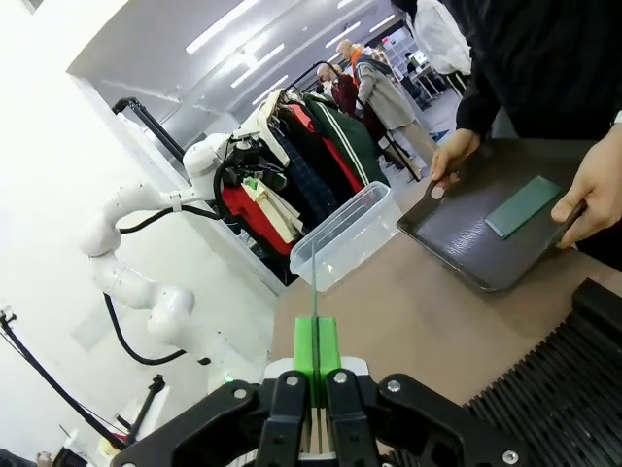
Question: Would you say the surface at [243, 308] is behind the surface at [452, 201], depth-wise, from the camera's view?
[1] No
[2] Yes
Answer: [2]

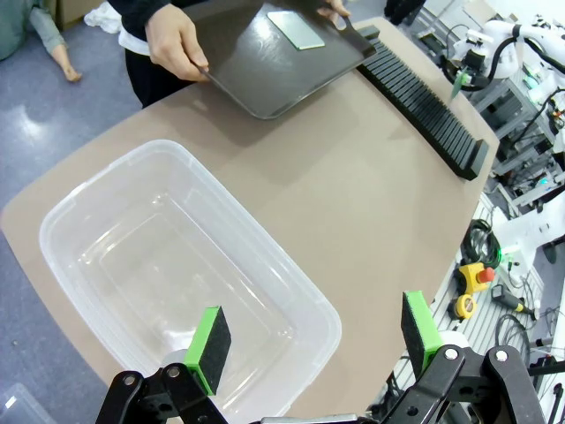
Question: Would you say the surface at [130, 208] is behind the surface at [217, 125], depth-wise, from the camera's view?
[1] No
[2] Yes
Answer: [1]

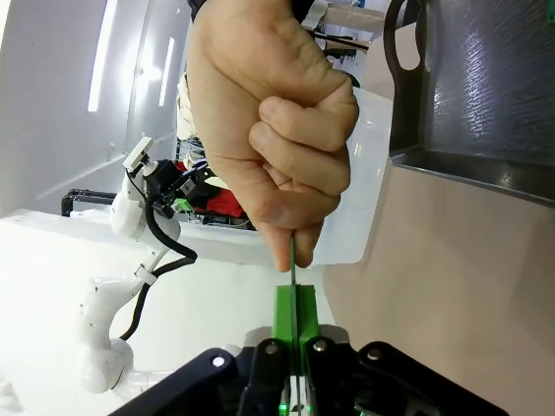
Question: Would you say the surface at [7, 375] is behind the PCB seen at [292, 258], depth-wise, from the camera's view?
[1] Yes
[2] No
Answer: [1]

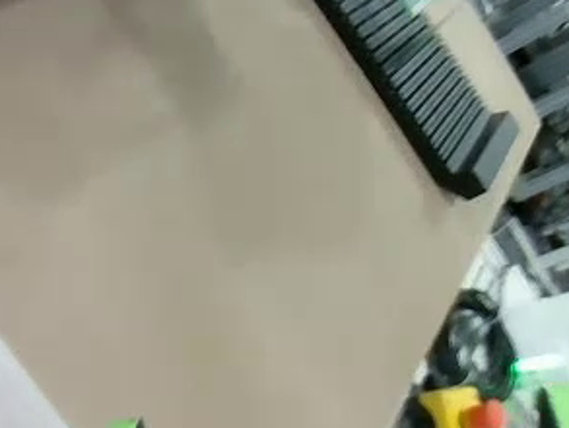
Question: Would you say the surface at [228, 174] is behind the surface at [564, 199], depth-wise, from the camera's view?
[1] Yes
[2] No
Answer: [2]

